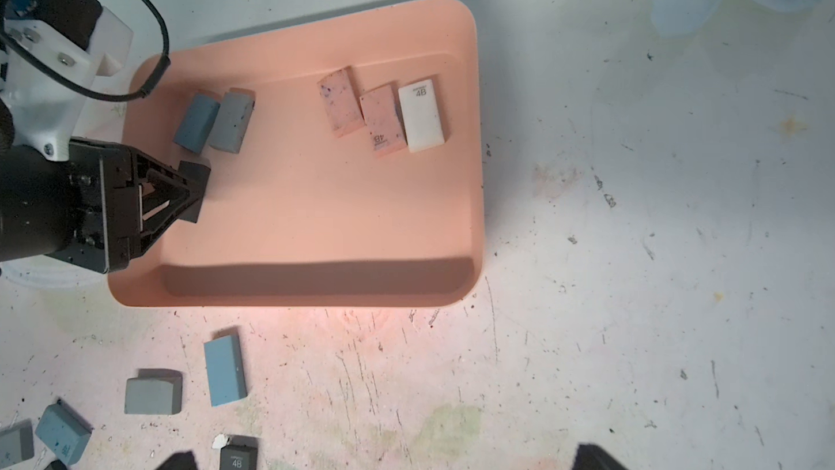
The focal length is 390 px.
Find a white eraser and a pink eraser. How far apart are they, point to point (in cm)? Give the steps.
White eraser: pixel (423, 115), depth ≈ 28.1 cm
Pink eraser: pixel (382, 120), depth ≈ 29.0 cm
Difference across the image ≈ 2.9 cm
Depth difference = 29.0 - 28.1 = 0.9 cm
Total distance = √(difference across the image² + depth difference²) = √(2.9² + 0.9²) = 3.0 cm
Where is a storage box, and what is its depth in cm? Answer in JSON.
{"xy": [475, 173], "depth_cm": 26.0}
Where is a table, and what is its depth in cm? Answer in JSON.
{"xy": [656, 304], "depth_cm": 23.2}
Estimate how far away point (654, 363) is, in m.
0.227
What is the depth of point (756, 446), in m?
0.208
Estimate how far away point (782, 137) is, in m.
0.229
